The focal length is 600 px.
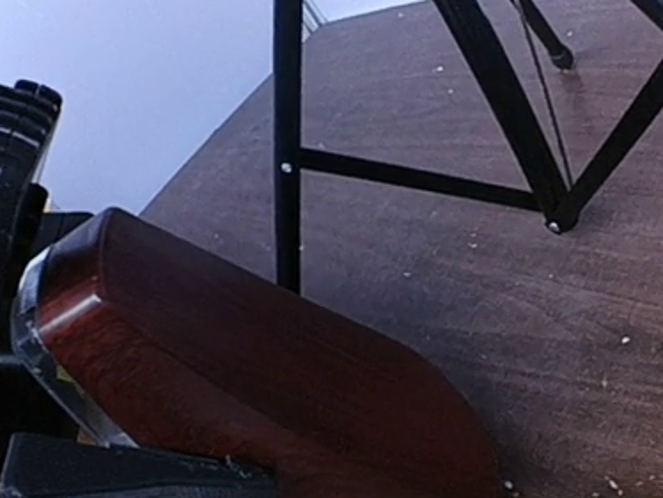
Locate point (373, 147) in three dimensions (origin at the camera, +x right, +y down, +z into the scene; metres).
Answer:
(0.037, -0.091, 0.538)

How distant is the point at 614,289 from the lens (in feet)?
0.960

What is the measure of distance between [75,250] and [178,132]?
28.98 inches

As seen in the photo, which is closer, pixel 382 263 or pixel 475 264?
pixel 475 264

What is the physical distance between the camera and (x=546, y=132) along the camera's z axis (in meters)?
0.413

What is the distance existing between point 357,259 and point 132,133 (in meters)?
0.502

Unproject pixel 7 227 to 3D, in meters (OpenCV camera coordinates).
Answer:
(-0.070, -0.004, 0.117)

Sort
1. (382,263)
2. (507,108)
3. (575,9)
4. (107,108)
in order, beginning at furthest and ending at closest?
(107,108), (575,9), (382,263), (507,108)

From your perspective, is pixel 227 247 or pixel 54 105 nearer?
pixel 54 105

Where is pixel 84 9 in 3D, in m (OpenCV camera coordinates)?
(-0.344, -0.326, 0.738)

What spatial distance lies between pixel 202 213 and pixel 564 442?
19.27 inches

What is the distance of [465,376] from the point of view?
313mm

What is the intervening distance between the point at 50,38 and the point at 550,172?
2.257 ft

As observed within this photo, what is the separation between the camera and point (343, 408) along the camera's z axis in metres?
0.194

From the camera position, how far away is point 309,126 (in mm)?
653

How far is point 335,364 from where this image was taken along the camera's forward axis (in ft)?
0.685

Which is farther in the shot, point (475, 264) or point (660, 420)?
point (475, 264)

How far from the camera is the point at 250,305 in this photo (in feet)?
0.632

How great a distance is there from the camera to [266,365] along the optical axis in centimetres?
17.8

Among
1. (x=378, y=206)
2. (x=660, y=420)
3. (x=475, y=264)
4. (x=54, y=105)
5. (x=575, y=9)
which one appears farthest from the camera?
(x=575, y=9)

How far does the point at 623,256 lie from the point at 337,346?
0.181 m

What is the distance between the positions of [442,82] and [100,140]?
48.1 centimetres

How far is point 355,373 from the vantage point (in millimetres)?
214
